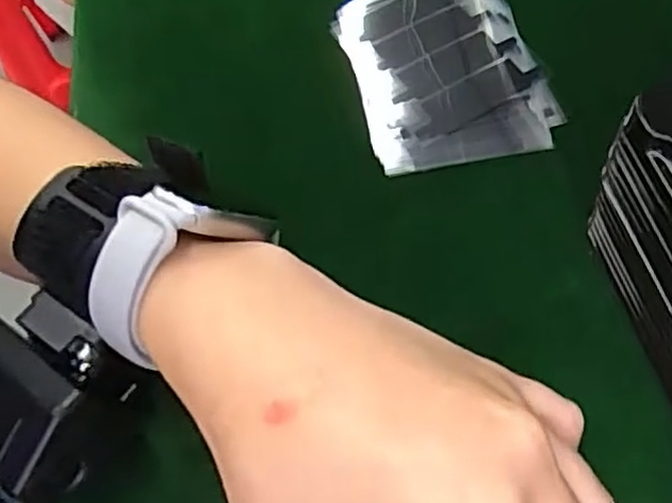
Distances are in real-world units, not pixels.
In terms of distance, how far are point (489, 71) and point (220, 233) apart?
0.500 feet

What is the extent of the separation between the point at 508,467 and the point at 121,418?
142 millimetres

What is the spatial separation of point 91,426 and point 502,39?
0.23 m

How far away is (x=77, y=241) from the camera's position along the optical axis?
221mm

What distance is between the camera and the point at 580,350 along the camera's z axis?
0.25 m

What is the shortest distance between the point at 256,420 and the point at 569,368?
4.74 inches

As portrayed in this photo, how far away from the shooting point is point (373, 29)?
32.3cm

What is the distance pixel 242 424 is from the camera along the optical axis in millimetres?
187

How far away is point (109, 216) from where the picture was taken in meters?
0.22

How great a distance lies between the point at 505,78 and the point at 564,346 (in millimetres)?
125

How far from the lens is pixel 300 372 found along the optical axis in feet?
0.61

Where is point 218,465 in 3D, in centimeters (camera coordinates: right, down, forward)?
(-2.6, 5.1, 19.1)

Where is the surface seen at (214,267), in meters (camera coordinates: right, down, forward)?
(-0.032, 0.002, 0.208)

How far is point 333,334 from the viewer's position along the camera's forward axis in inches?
7.60

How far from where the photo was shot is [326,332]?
0.19 meters

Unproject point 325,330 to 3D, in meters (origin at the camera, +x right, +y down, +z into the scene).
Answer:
(0.000, 0.020, 0.194)

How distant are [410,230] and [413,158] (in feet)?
0.10

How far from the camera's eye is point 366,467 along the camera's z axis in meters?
0.18
